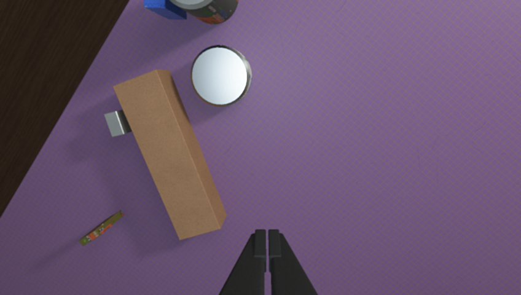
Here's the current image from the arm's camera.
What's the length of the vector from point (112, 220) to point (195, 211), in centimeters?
15.2

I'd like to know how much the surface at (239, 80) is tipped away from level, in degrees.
0

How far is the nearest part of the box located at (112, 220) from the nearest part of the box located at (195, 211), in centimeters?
10.4

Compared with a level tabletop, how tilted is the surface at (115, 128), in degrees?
0

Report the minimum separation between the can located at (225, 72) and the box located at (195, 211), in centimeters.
3.4

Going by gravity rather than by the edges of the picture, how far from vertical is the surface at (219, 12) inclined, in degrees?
0

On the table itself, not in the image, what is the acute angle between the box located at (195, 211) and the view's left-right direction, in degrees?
71

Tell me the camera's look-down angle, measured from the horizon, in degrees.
76

